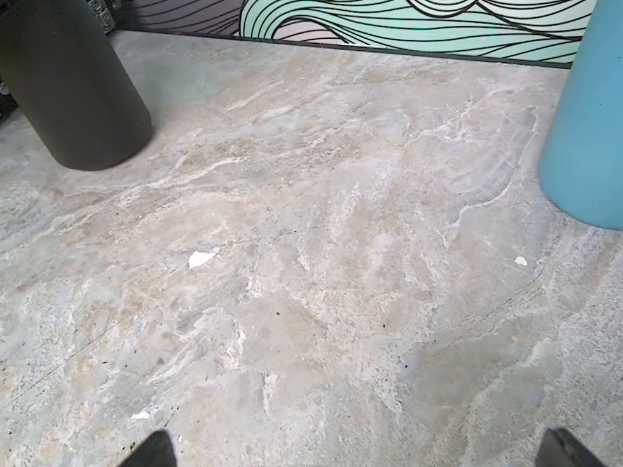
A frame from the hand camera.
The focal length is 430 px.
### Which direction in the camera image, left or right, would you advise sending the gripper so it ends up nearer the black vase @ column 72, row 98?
left

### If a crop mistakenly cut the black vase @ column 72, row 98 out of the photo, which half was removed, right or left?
left

